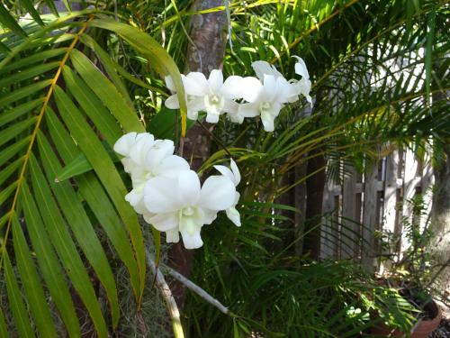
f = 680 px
The span of the white orchid flower at pixel (x=186, y=204) from edge to edge is 0.067 m.
The physical length of the white flower bunch at pixel (x=241, y=94) comes to roughly 0.143 m.
